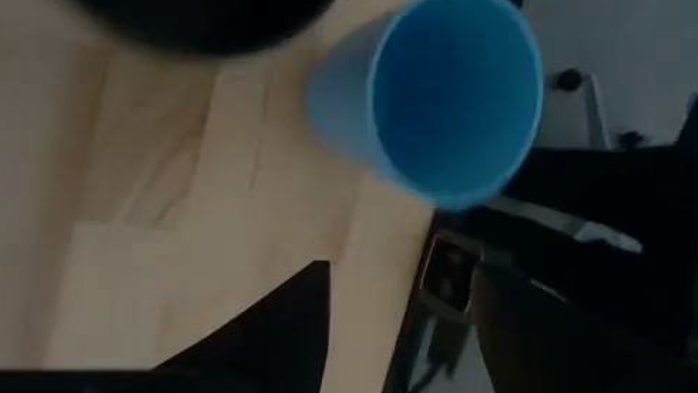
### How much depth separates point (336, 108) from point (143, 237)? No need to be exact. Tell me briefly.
Estimated 4 centimetres.

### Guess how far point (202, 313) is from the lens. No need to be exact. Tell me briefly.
It's roughly 25 centimetres from the lens.

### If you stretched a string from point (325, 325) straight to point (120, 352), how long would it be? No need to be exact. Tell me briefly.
~19 centimetres

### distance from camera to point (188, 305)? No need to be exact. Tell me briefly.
I'd say 25 centimetres.

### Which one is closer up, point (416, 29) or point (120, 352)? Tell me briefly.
Point (416, 29) is in front.

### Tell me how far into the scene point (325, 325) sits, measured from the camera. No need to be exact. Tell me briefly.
The camera is 10 centimetres from point (325, 325).

